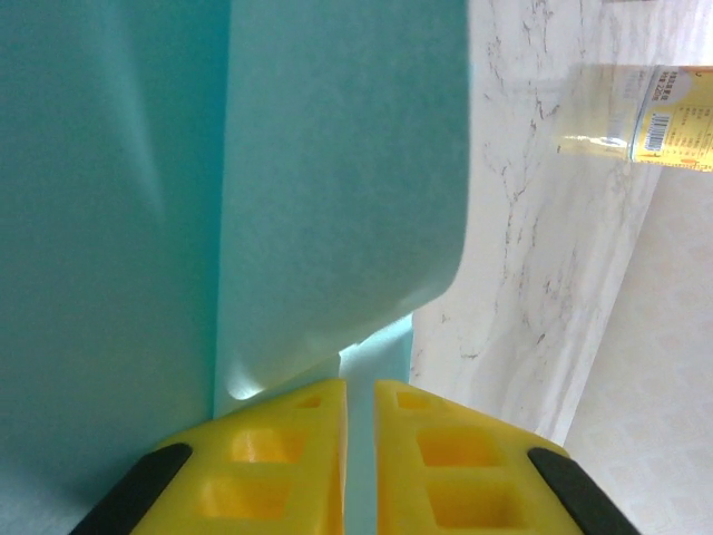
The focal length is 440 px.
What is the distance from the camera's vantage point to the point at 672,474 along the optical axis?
0.568 metres

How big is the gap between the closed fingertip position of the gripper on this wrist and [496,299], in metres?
0.095

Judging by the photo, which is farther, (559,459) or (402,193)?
(402,193)

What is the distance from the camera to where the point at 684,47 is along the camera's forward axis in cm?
40.9

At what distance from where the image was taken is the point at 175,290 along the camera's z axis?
0.205 ft

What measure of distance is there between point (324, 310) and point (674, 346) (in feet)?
2.251

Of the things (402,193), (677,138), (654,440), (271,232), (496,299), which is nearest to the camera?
(271,232)

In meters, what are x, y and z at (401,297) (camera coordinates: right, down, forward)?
(0.011, 0.008, 0.105)

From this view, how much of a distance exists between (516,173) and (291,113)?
0.341ft

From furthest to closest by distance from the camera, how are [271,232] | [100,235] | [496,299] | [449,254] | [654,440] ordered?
[654,440] → [496,299] → [449,254] → [271,232] → [100,235]

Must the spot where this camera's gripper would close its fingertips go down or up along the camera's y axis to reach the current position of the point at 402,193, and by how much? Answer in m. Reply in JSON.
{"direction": "up", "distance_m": 0.046}

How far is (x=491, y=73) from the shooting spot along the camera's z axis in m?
0.114

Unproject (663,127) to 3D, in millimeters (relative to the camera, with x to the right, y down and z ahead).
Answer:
(225, -101, 315)

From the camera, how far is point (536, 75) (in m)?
0.139

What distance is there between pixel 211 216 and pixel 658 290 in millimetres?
722

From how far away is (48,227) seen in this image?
0.047 metres

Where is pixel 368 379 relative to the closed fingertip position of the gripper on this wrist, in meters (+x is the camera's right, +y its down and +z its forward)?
(0.002, -0.003, 0.007)

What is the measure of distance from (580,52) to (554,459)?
0.166 metres

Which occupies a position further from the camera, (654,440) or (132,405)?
(654,440)

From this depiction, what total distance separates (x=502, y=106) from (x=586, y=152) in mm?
123

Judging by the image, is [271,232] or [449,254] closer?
[271,232]

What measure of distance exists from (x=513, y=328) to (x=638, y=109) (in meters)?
0.224

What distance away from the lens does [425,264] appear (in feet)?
0.360

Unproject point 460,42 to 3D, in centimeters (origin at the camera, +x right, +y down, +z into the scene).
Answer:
(2.4, -5.0, 9.7)

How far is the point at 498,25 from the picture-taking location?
0.360ft

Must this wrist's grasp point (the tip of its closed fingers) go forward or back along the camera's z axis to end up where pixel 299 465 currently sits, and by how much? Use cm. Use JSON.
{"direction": "back", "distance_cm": 3.6}

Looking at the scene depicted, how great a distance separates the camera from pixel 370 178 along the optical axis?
0.087m
